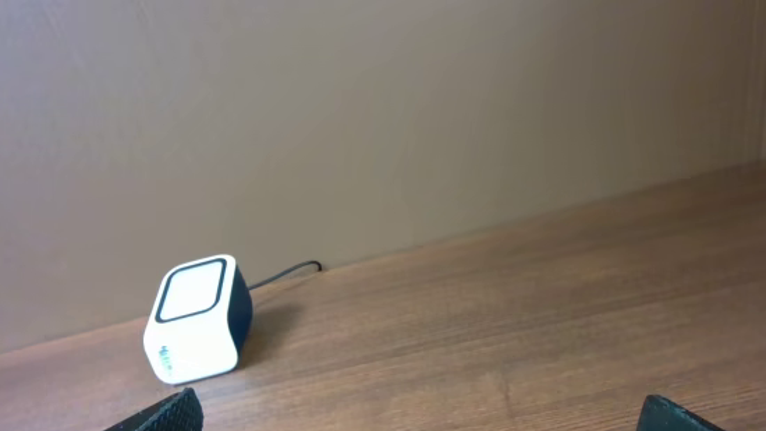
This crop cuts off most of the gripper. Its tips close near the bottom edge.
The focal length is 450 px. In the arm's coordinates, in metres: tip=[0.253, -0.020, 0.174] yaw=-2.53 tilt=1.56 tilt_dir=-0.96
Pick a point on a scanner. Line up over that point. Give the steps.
Scanner: at (201, 320)
Going straight down, the gripper lands: below the image
Offset right in the image ≈ -0.257 m
Offset up in the image ≈ 0.307 m
Image right, in the arm's axes = (cos(yaw), sin(yaw)) = (cos(-2.53), sin(-2.53)) = (-0.819, -0.574)
Image up, in the arm's axes = (-sin(yaw), cos(yaw)) = (0.574, -0.819)
Move = offset right × image right + offset up × image up = -0.257 × (-0.819, -0.574) + 0.307 × (0.574, -0.819) = (0.387, -0.104) m
Goal = tip + move = (0.253, -0.020) + (0.387, -0.104) = (0.640, -0.124) m
Length of the move = √(0.387² + (-0.104)²) = 0.401 m
Already lined up (within 0.02 m)? 0.401 ≥ 0.02, so no
